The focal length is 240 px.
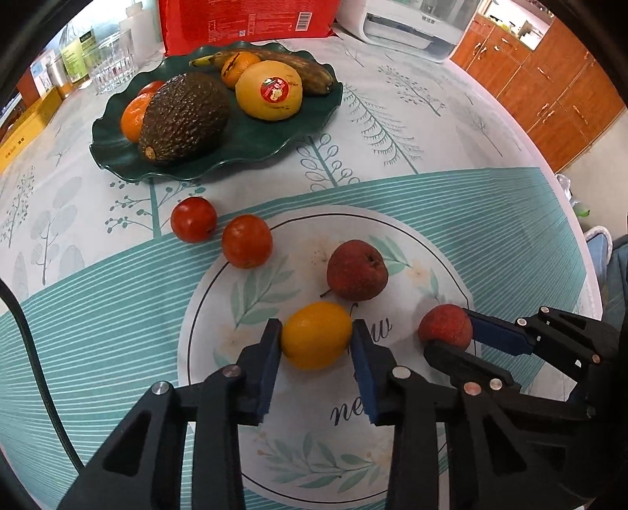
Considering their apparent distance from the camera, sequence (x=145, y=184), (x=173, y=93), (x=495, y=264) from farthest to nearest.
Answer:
(x=495, y=264), (x=145, y=184), (x=173, y=93)

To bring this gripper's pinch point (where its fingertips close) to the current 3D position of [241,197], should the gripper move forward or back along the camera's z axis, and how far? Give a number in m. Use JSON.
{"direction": "forward", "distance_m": 0.022}

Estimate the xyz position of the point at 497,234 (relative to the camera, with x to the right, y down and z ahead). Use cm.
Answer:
(18.4, -3.1, 18.7)

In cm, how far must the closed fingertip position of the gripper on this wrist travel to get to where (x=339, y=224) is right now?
7.0

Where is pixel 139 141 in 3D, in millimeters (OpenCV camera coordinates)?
(-114, -82, 113)

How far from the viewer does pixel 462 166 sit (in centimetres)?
20.8

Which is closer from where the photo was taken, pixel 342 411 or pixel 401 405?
pixel 401 405

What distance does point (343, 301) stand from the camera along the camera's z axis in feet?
0.462

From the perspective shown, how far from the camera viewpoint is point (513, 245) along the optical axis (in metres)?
0.188

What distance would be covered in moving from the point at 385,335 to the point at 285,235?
87 millimetres

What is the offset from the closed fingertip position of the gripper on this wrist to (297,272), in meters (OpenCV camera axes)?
(-0.008, -0.031, 0.011)

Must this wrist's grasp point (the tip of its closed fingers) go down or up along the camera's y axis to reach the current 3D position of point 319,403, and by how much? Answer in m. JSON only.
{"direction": "down", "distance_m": 0.042}

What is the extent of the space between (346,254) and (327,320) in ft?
0.117

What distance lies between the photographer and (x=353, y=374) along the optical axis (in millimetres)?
127

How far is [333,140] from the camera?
183mm

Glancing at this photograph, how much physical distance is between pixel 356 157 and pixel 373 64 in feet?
0.793

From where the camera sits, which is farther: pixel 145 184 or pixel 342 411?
pixel 145 184

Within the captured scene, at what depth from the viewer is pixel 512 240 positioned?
0.190m

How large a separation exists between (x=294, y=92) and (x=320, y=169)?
2.55 inches

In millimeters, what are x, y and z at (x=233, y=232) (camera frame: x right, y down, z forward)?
(-41, -17, 119)

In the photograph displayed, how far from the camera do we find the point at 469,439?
0.144 ft

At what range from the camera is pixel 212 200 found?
14.8 centimetres

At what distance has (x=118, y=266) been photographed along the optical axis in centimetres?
12.3

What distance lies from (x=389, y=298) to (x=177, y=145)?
0.166 metres

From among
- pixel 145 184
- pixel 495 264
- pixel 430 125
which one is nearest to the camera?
pixel 145 184

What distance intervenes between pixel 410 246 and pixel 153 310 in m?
0.174

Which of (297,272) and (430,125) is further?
(430,125)
